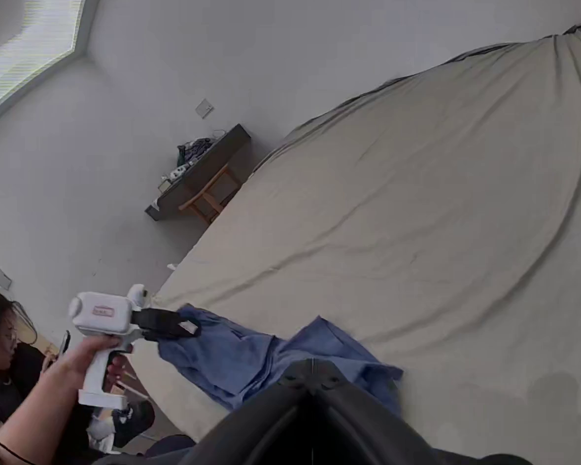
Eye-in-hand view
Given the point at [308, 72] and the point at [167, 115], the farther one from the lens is the point at [167, 115].
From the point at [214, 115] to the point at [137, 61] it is 0.82 m.
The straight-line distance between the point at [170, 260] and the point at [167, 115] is 1.22 m.
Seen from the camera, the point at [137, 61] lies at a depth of 1.72 m.
